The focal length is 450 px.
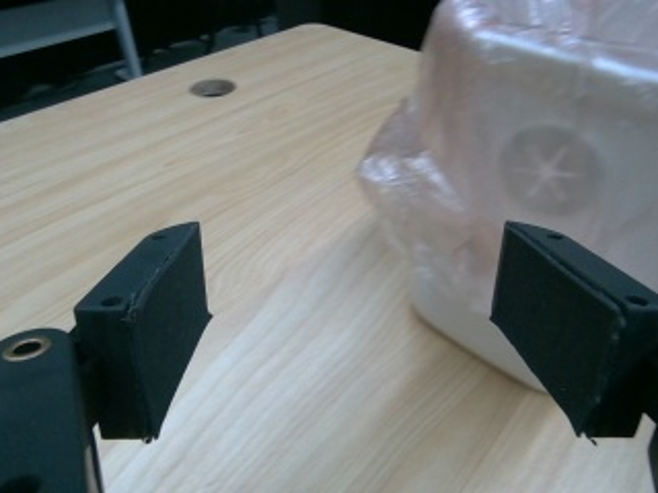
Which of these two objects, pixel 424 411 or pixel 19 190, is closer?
pixel 424 411

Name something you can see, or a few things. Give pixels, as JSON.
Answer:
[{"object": "bagged bin", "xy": [589, 173]}]

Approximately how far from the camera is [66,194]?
13.25 inches

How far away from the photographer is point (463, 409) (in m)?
0.22

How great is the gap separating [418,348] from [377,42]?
48.5 cm

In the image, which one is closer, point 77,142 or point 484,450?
point 484,450

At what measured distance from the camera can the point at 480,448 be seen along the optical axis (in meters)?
0.20

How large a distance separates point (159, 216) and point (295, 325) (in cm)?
14.0

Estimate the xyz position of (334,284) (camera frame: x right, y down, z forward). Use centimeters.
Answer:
(0.3, 2.3, 27.5)

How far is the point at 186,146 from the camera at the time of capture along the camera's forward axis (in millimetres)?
391

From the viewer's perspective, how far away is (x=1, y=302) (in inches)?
10.08

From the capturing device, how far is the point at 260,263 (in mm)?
286

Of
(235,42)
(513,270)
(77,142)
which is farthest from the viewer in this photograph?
(235,42)

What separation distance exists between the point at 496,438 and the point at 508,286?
0.14m

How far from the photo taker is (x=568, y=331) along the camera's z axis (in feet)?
0.27

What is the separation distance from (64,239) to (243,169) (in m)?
0.14

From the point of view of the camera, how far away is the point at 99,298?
0.234 ft

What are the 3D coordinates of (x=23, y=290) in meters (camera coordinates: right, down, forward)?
(-0.185, 0.027, 0.264)
